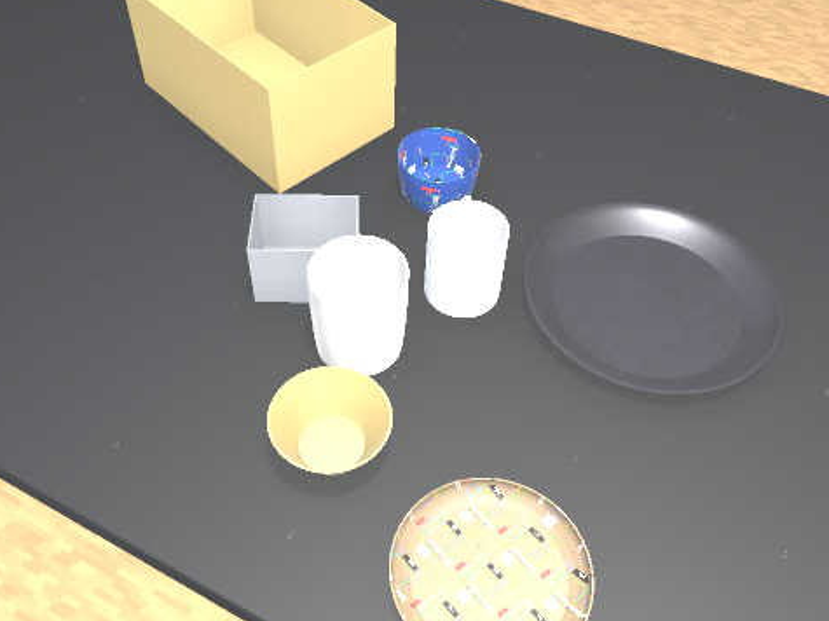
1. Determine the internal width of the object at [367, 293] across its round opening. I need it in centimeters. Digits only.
9.5
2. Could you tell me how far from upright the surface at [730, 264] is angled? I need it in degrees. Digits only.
61
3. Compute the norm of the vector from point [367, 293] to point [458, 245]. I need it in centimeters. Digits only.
12.4
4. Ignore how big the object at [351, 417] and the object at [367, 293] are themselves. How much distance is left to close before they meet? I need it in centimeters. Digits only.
2.3
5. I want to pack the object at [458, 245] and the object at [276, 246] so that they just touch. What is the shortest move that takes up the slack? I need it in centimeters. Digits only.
7.5
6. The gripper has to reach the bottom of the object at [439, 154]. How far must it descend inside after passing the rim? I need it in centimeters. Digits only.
5.6
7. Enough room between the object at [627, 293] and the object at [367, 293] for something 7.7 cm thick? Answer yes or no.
yes
